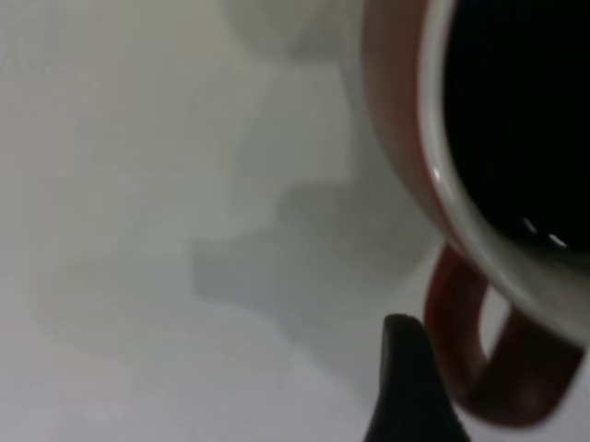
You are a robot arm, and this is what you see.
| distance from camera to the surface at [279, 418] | 233 mm |
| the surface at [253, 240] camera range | 205 mm |
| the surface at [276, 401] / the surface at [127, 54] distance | 142 mm |
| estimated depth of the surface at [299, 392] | 227 mm |
